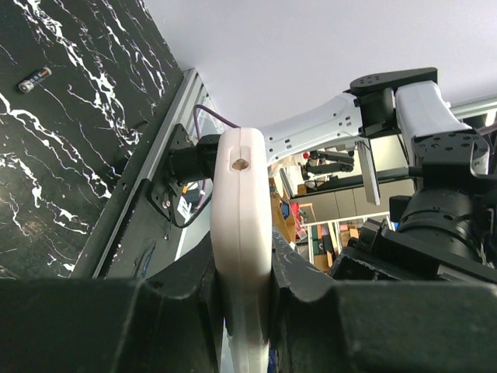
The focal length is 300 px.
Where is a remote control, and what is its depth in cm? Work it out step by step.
Location: (241, 195)
Endpoints: (213, 250), (271, 250)
Apparent span = 271 - 213 = 58 px
Physical span ≈ 1.6 cm
Distance = focal length · physical span / apparent span = 300 · 1.6 / 58 = 8.3 cm
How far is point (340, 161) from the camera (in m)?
1.46
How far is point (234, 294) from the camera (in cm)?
8.7
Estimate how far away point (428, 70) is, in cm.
44.6
